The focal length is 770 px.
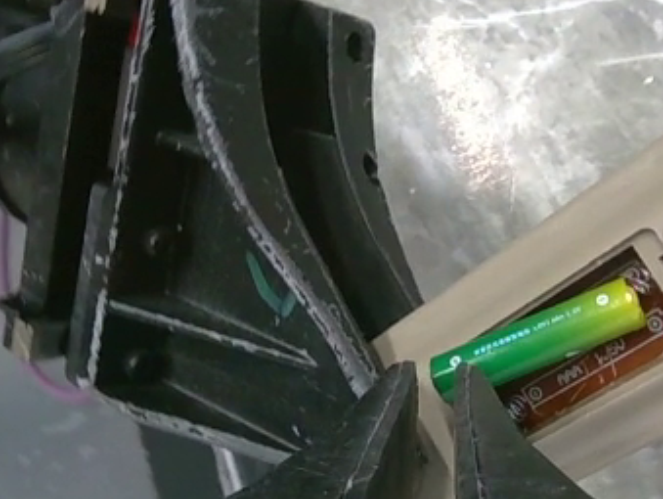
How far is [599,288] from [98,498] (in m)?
0.401

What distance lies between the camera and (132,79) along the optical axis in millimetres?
173

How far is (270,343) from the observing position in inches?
6.82

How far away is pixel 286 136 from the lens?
7.98 inches

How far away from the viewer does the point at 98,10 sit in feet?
0.571

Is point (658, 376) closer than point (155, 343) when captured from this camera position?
Yes

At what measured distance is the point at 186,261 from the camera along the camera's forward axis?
0.186 metres

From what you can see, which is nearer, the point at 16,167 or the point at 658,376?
the point at 658,376

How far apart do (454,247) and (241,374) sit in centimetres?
20.9

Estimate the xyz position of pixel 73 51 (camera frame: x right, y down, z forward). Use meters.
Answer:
(-0.054, -0.042, 0.178)

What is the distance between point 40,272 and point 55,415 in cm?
32.7

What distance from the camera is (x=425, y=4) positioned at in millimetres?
385

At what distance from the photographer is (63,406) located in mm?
484

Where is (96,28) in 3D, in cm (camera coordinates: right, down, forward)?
(-4.9, -4.7, 17.8)

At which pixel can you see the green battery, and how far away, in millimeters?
(532,333), 142 millimeters

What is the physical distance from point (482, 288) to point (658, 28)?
0.236 m

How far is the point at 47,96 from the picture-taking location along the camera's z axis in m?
0.185

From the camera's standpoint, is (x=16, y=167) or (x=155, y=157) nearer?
(x=155, y=157)
